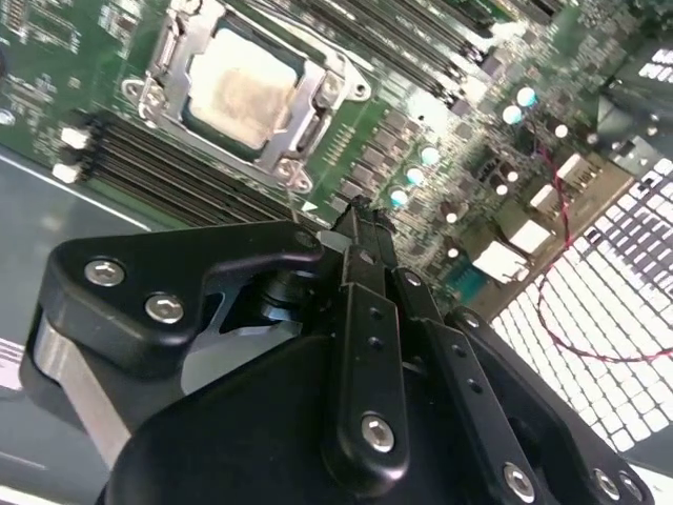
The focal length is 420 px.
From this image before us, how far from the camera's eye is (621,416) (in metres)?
0.138

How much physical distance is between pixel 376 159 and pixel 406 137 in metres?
0.018

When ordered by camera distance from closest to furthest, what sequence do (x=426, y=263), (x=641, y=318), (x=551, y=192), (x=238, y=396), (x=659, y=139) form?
(x=238, y=396)
(x=641, y=318)
(x=659, y=139)
(x=551, y=192)
(x=426, y=263)

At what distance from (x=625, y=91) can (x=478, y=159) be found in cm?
6.6

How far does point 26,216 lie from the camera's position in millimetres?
217

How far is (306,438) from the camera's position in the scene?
0.064 meters

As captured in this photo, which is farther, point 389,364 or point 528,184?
point 528,184

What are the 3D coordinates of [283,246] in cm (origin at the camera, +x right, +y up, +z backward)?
(-1.3, 0.1, -10.3)

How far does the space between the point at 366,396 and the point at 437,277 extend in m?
0.189

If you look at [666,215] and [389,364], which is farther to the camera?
[666,215]

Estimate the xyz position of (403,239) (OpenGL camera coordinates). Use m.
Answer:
(0.039, 0.006, -0.236)

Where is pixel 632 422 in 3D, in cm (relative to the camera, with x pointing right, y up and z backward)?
(9.7, -5.6, -13.4)

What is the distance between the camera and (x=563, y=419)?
0.089m

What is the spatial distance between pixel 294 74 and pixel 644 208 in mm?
157

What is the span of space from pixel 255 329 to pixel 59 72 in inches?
6.94

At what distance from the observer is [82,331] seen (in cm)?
6.7

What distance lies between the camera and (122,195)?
0.741ft

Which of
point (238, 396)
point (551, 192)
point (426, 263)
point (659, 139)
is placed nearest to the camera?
point (238, 396)

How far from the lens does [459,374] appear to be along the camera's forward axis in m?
0.083

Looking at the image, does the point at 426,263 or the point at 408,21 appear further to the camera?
the point at 426,263

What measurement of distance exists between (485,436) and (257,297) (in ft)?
0.200

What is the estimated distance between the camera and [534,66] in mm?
187

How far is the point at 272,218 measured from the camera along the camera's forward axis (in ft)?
0.754
